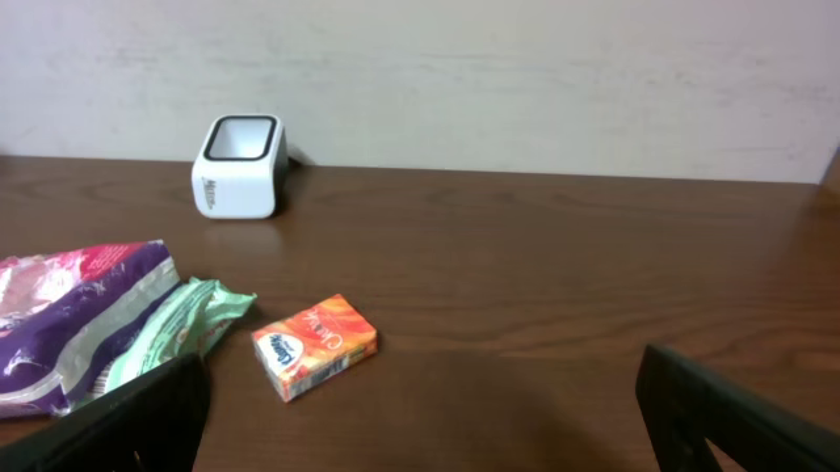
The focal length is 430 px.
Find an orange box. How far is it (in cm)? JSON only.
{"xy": [310, 345], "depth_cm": 28.5}
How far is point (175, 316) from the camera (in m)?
0.279
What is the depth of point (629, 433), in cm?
26.3
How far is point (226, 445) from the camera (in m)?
0.251
